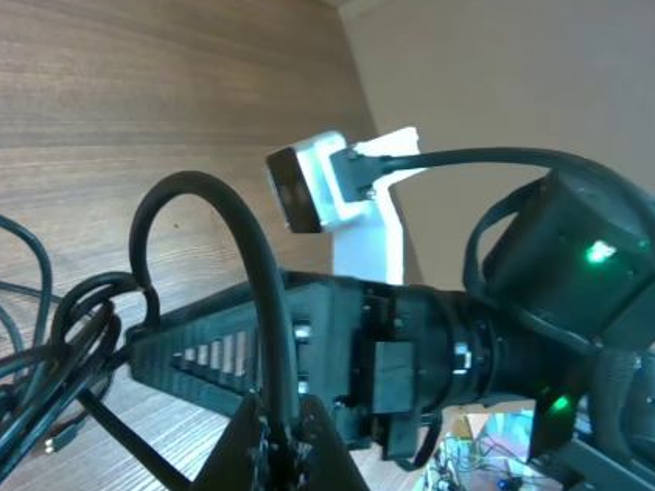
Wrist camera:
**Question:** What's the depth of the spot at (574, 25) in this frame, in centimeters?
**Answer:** 74.9

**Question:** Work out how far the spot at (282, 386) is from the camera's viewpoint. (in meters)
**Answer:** 0.084

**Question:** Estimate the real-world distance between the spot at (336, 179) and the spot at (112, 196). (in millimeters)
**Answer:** 310

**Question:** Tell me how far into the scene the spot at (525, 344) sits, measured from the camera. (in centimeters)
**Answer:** 22.9

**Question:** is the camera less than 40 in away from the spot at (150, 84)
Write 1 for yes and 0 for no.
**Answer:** 1

